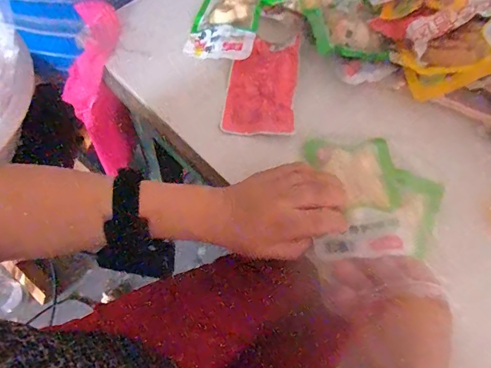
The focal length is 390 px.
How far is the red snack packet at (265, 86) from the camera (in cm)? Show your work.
Edges: (256, 38), (256, 135)
Real span ≈ 10.7 cm
Span in pixels = 135 - 38 = 97 px
Depth = focal length × real span / span in pixels = 390 × 10.7 / 97 = 43.0 cm
